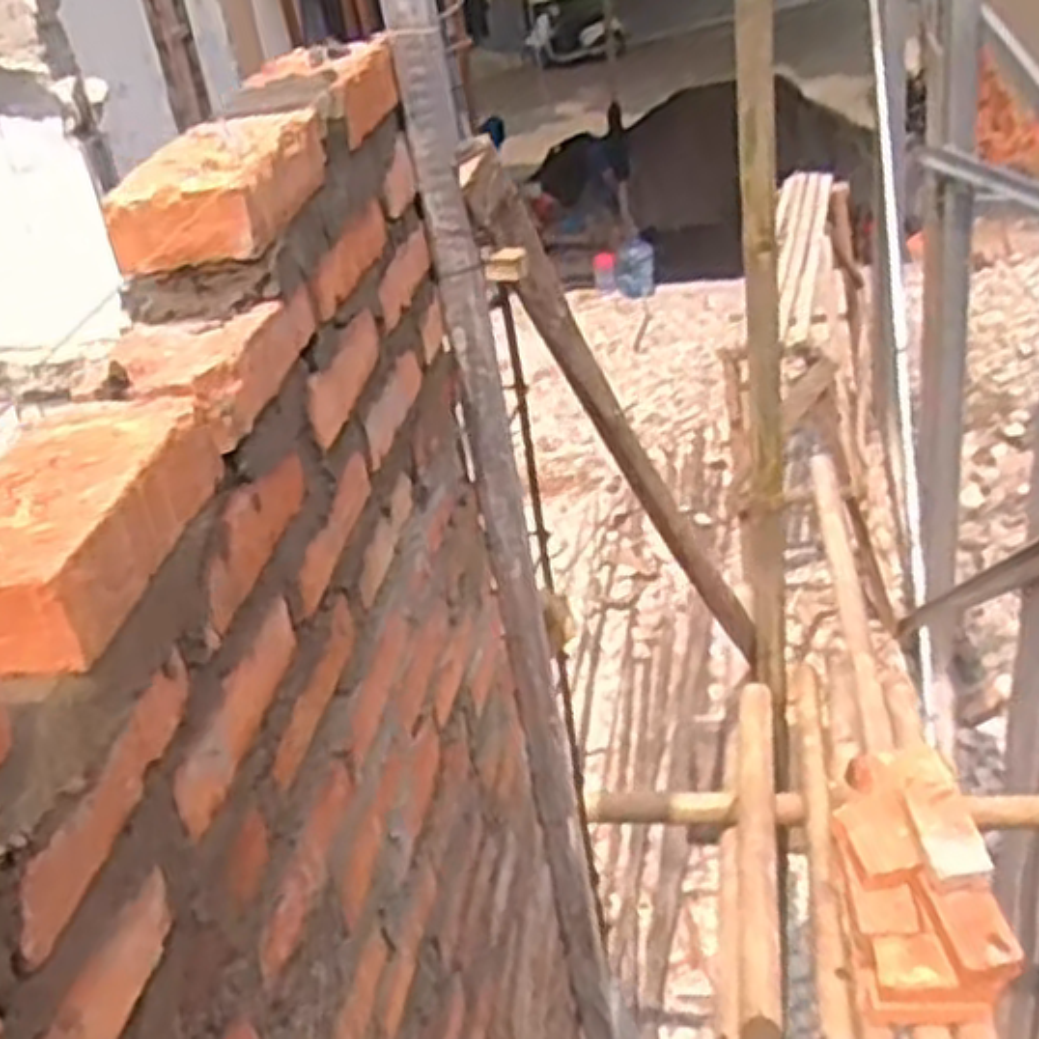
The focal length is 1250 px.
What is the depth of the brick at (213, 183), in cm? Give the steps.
Edge pixels: (101, 210), (324, 173)
Physical size ~ 13.1 cm
Apparent size = sqrt((324 - 101)**2 + (210 - 173)**2) = 226 px
Depth = focal length * physical size / apparent size = 1250 * 13.1 / 226 = 72.5 cm
